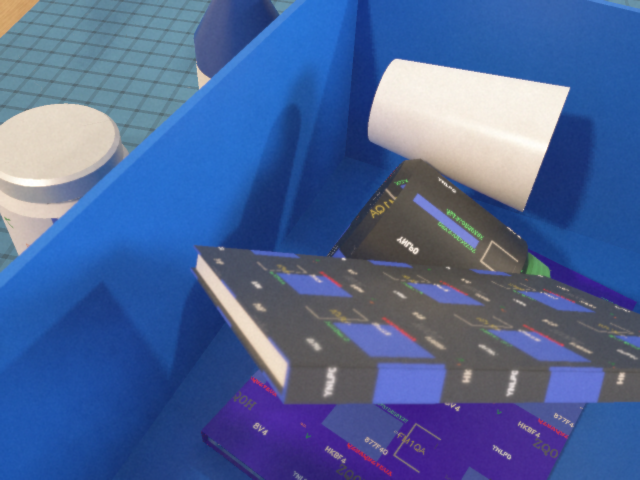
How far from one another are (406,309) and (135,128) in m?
0.399

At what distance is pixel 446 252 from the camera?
0.319m

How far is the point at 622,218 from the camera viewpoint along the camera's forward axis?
460mm

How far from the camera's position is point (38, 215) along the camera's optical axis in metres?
0.316

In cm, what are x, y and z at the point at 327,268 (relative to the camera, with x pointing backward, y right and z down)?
(-25.9, 0.3, 1.1)

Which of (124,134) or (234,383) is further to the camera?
(124,134)

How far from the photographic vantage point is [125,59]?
0.624 meters

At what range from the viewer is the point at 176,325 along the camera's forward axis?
35.4 centimetres

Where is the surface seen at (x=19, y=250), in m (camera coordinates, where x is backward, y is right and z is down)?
(-0.346, -0.156, 0.005)

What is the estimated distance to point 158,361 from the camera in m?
0.349

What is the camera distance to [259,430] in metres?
0.355

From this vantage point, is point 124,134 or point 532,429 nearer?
point 532,429

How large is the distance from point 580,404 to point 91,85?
1.552 ft

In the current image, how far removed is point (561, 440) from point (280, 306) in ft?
0.760

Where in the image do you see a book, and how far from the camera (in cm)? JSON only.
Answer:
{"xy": [419, 331], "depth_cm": 19.5}

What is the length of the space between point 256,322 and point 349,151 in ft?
1.198

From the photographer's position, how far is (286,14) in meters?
0.352

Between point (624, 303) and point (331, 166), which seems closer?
point (624, 303)
